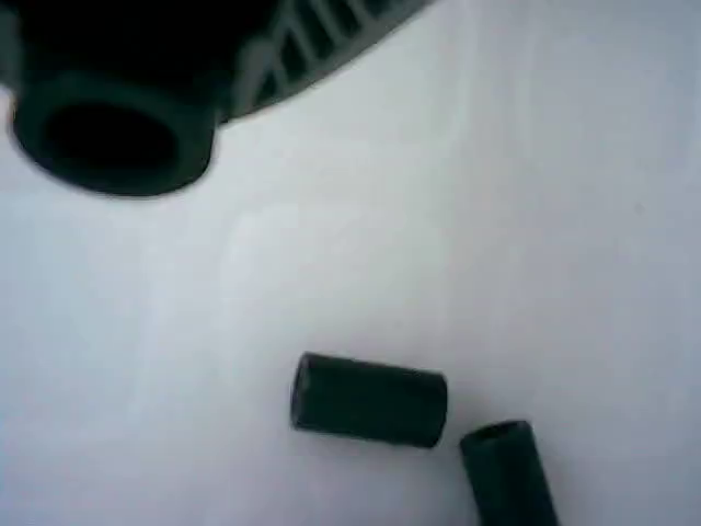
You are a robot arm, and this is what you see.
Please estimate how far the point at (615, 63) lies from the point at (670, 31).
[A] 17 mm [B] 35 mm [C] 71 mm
[B]

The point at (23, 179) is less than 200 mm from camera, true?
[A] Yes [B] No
[B]

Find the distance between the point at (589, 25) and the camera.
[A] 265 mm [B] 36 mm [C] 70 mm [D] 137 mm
[A]

